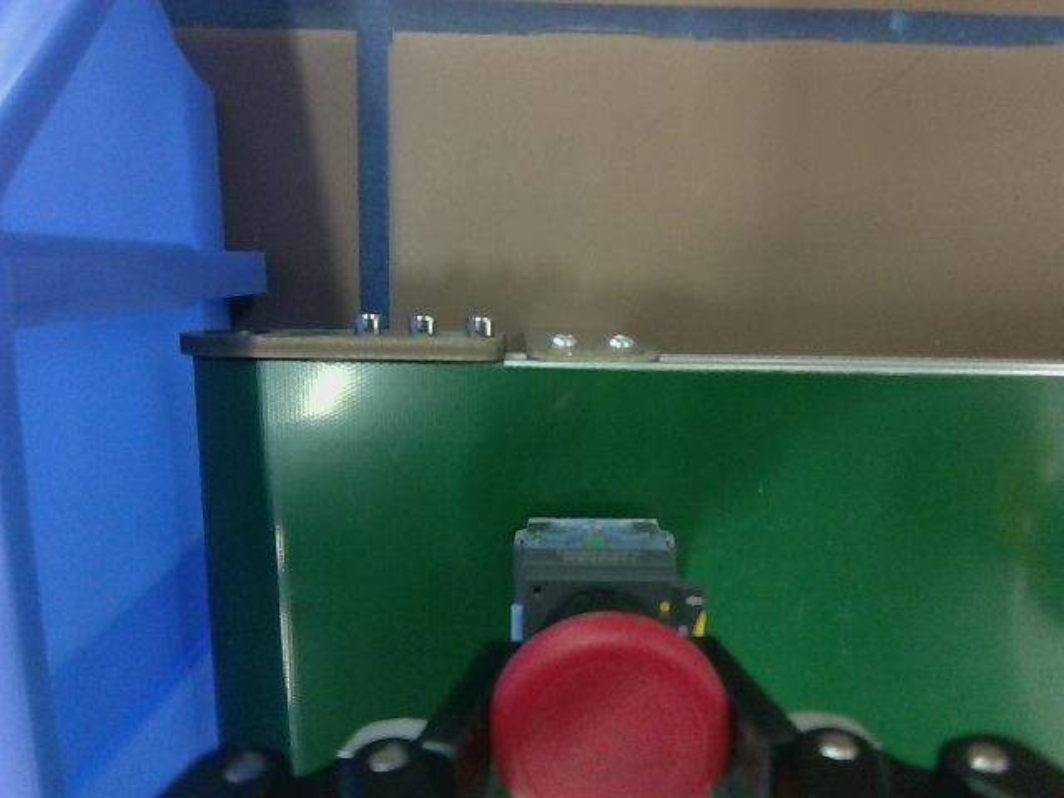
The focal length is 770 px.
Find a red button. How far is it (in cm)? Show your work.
Location: (607, 705)
Endpoints: (492, 705), (727, 705)
Size in the image = 727 - 492 = 235 px
Physical size: about 3.7 cm
Depth = focal length * physical size / size in the image = 770 * 3.7 / 235 = 12.1 cm
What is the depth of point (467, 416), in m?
0.192
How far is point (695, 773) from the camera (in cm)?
11.8
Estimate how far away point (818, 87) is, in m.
0.247
